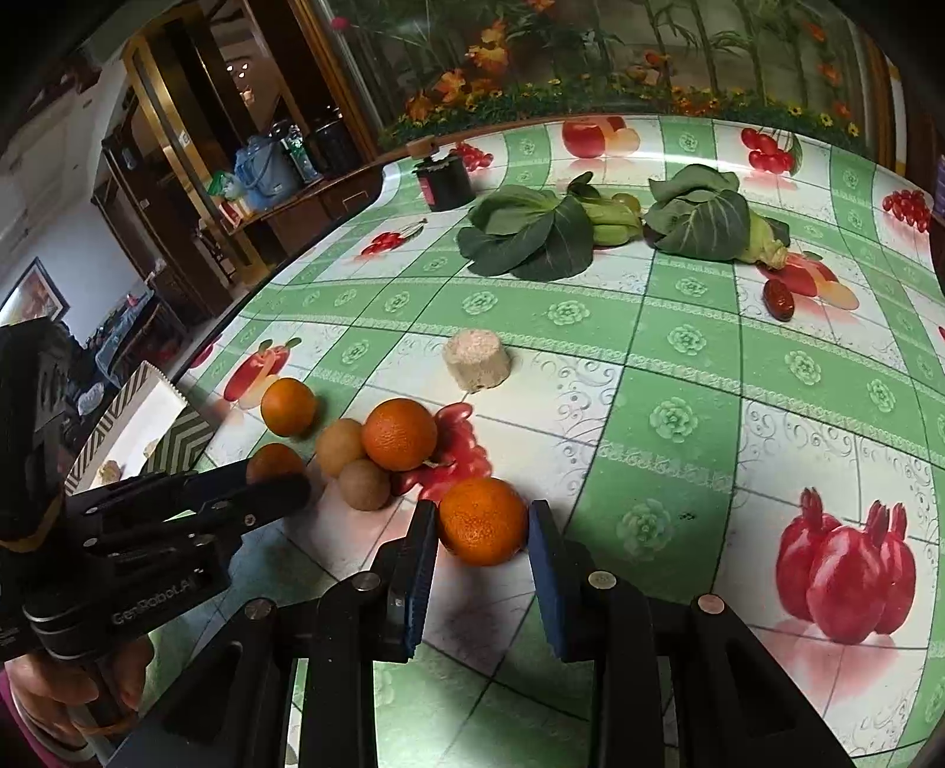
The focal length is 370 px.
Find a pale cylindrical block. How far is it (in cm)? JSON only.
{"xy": [477, 361], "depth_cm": 16.4}
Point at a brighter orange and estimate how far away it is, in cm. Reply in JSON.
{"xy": [483, 521], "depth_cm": 10.9}
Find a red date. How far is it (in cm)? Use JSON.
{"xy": [778, 300], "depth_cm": 14.3}
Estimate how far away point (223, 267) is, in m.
3.26
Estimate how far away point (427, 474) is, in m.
0.16
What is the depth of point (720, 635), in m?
0.05
